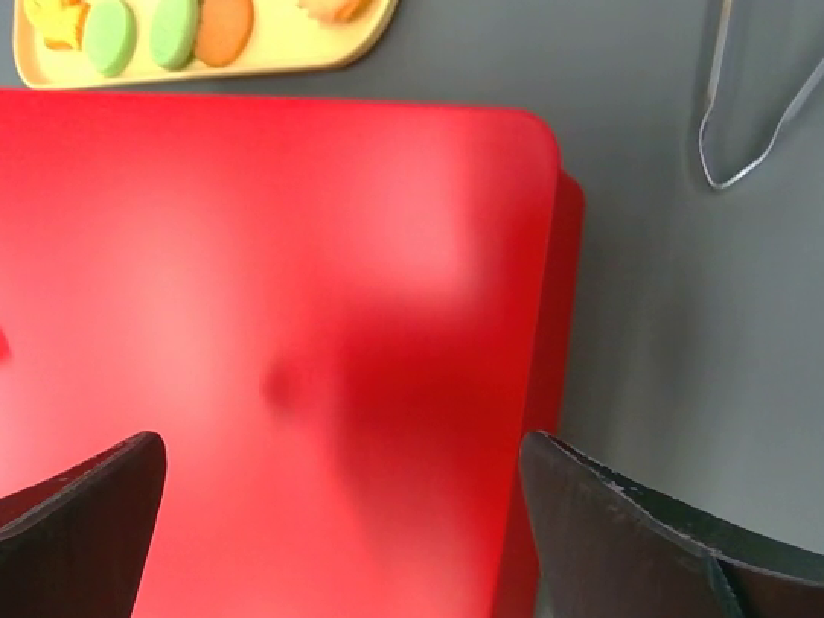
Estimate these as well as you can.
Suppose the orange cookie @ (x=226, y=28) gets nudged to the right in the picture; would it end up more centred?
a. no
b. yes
b
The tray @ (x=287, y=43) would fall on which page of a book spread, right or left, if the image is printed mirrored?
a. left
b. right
b
